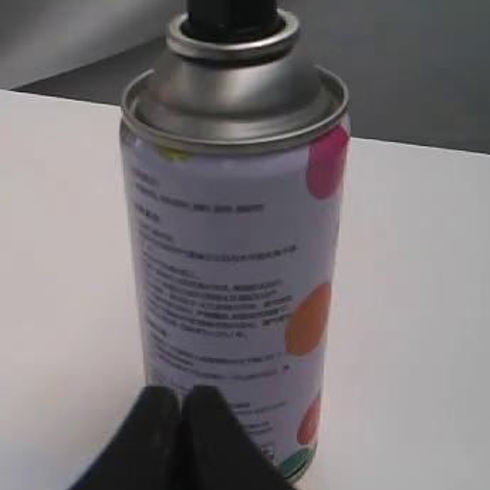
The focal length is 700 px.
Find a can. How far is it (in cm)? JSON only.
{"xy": [236, 249], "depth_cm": 17.3}
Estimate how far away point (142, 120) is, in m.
0.172
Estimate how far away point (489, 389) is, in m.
0.272
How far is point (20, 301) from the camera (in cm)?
33.0
